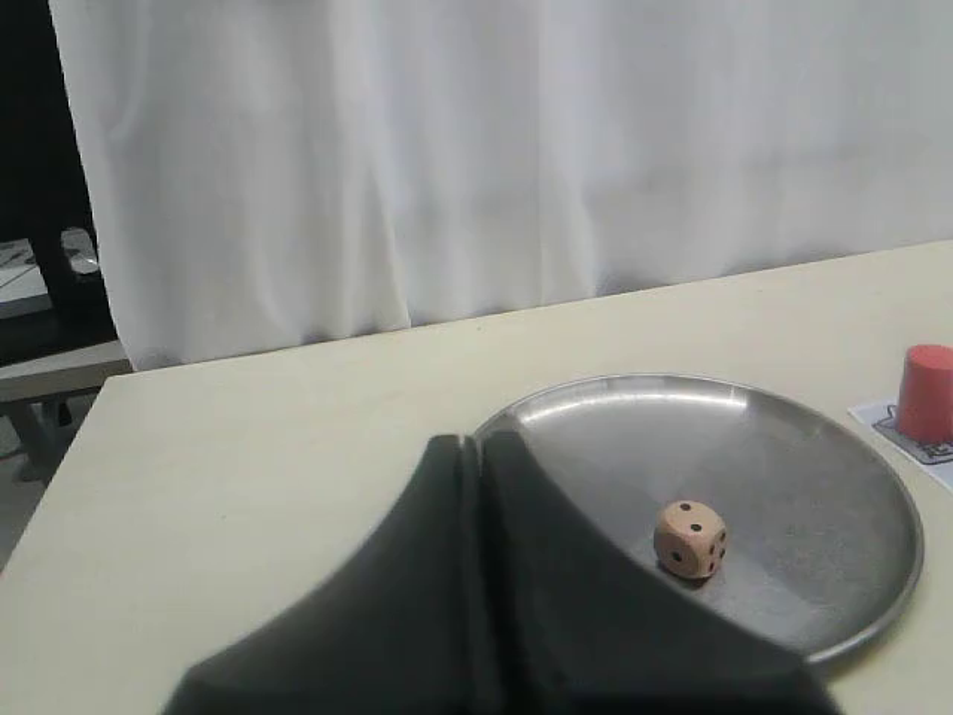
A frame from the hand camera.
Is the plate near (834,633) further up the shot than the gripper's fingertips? Nope.
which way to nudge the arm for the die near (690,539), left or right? right
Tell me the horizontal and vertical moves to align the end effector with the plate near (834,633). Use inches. right: 6.4, down: 7.0
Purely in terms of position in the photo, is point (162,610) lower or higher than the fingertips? Lower.
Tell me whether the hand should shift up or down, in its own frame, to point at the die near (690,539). down
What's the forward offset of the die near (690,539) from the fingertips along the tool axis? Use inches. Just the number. 8.1
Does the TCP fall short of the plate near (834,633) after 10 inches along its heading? Nope.
